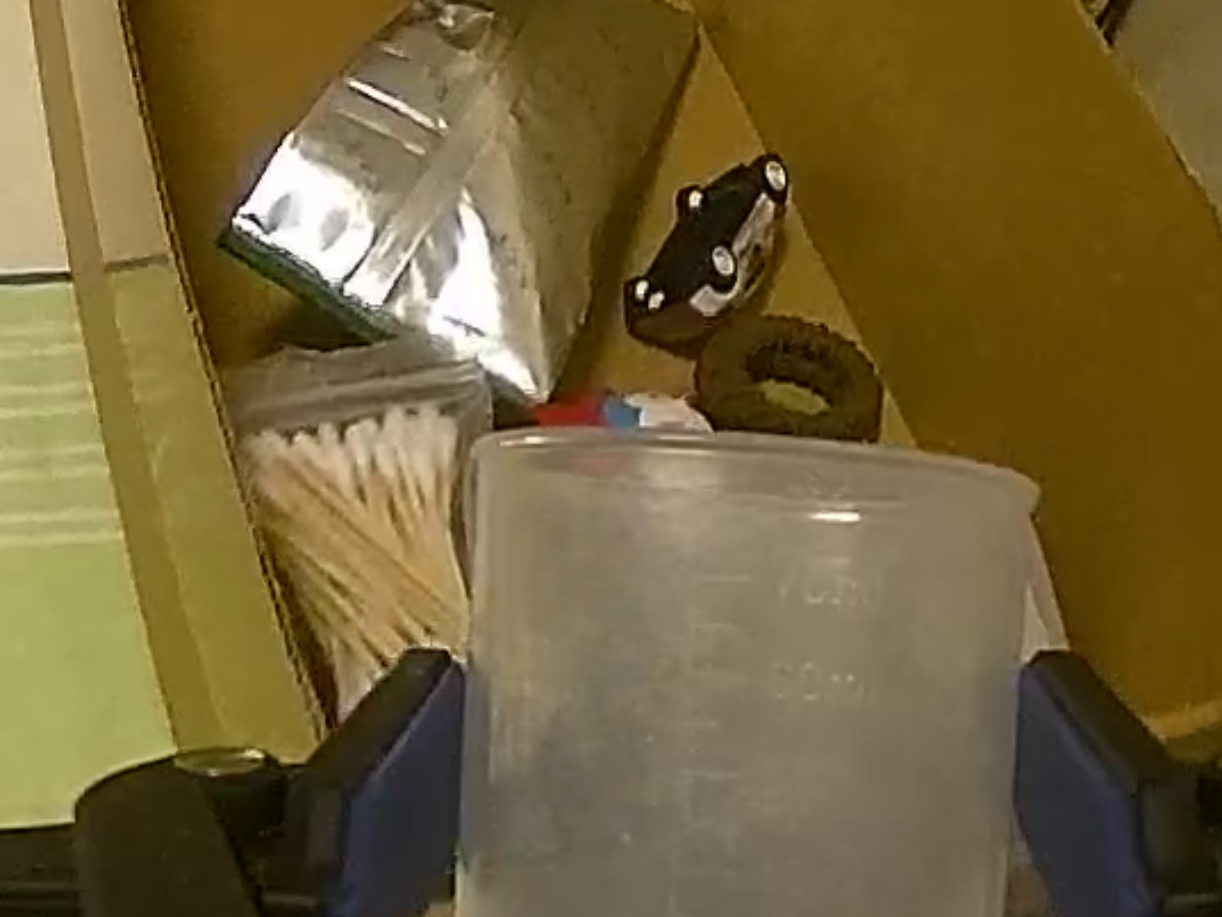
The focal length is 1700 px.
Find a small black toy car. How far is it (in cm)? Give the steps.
Pixel: (717, 249)
Opposite edges: (660, 349), (769, 155)
Size in the image = sqrt((769 - 660)**2 + (349 - 155)**2) = 223 px
True size ~ 6.3 cm
Depth = focal length * true size / size in the image = 1700 * 6.3 / 223 = 48.0 cm
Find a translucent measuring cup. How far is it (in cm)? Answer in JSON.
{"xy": [733, 772], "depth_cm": 13.3}
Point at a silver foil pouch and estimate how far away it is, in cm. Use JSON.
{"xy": [433, 180], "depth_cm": 38.9}
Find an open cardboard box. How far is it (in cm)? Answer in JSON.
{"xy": [979, 21], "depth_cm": 41.6}
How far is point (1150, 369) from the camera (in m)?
0.373
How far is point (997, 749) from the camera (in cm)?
14.0
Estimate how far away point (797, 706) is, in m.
0.134
